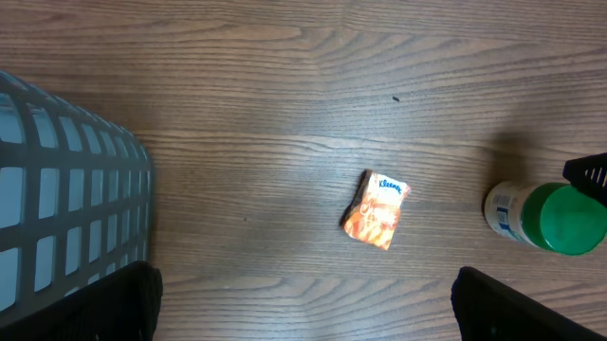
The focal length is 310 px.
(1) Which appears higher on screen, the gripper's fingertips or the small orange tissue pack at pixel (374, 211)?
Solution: the small orange tissue pack at pixel (374, 211)
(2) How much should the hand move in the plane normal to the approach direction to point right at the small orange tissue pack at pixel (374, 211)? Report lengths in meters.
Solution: right 0.073 m, down 0.108 m
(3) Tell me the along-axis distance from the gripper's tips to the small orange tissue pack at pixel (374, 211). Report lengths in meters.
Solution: 0.201 m
